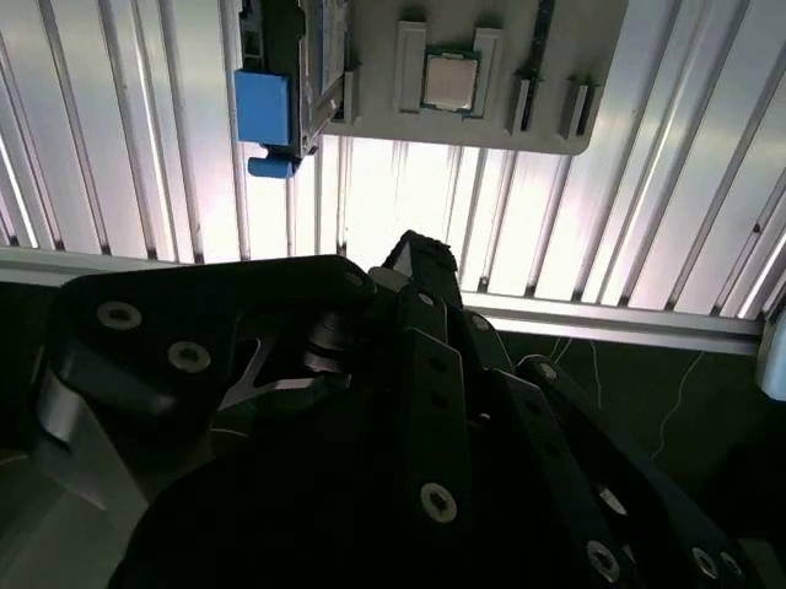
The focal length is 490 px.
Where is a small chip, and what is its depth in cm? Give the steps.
Location: (451, 74)
Opposite edges: (426, 79), (474, 85)
Span in pixels = √((474 - 426)² + (85 - 79)²) = 48 px
Actual span ≈ 3.2 cm
Depth = focal length × actual span / span in pixels = 490 × 3.2 / 48 = 32.7 cm
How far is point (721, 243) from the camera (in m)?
0.379
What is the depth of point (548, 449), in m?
0.083
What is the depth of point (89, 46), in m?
0.328
